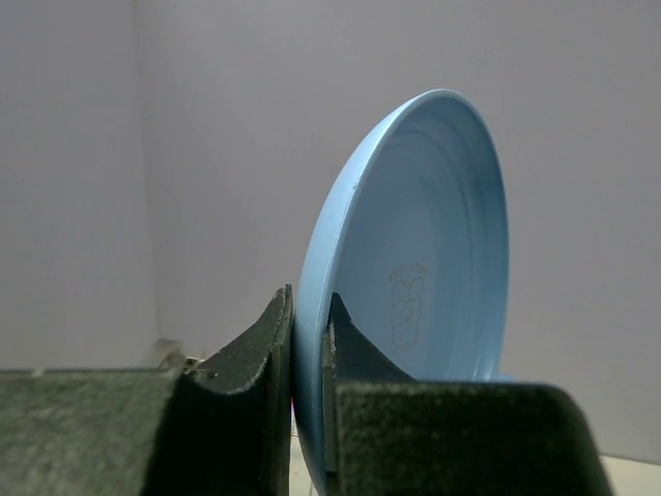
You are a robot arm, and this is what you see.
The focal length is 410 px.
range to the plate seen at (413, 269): 20 centimeters.
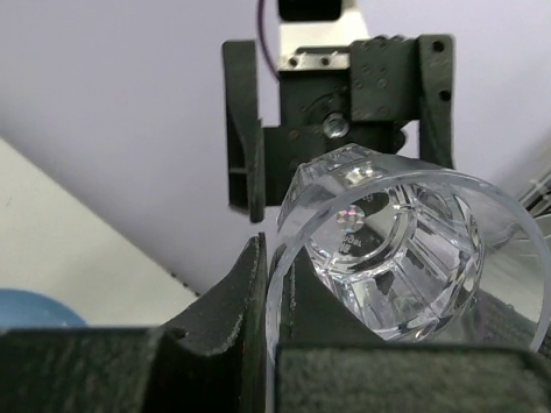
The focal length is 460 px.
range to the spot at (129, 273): 80 centimeters.
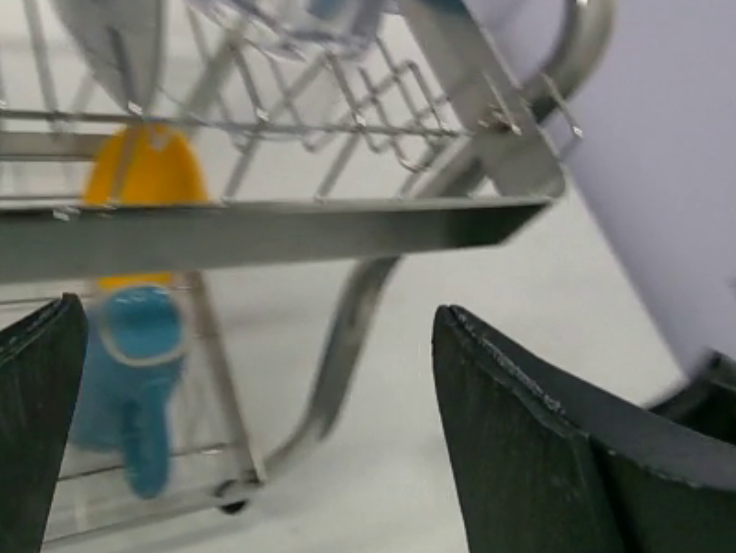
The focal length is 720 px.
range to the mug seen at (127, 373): 37 centimeters.
